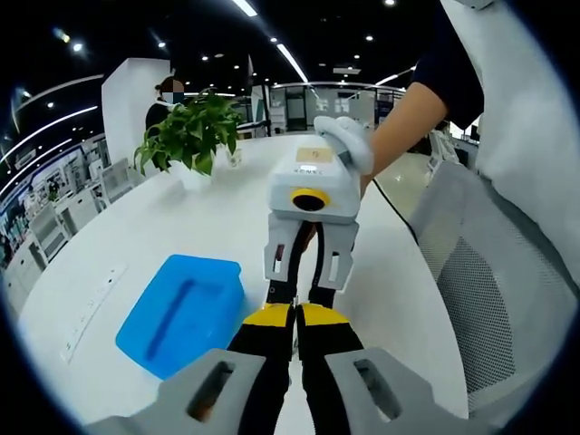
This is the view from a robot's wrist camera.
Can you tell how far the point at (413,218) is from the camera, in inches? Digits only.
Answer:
13.7
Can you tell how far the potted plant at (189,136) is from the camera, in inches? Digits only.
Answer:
18.4
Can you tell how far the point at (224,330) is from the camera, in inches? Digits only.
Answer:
7.0
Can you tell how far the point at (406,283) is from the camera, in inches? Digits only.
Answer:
9.2
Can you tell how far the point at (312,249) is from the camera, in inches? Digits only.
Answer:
12.6
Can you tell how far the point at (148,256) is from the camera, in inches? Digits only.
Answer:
12.3
